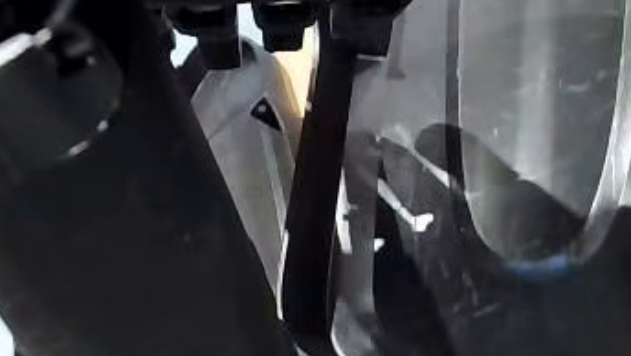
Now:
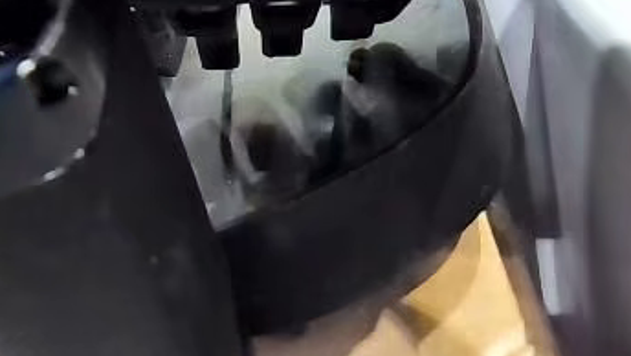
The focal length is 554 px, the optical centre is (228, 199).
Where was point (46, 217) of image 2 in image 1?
on the gripper
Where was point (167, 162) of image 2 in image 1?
on the gripper
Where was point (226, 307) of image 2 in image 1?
on the gripper
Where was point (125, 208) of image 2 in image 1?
on the gripper
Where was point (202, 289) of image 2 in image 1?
on the gripper
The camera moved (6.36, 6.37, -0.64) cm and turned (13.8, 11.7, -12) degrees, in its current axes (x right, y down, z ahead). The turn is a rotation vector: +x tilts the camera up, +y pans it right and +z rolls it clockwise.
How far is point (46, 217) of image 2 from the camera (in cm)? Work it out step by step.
Match in image 1: it moves with the camera, so can't triangulate
Depth: about 5.9 cm
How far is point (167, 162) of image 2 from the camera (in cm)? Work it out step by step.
Match in image 1: it moves with the camera, so can't triangulate
Depth: about 6.8 cm
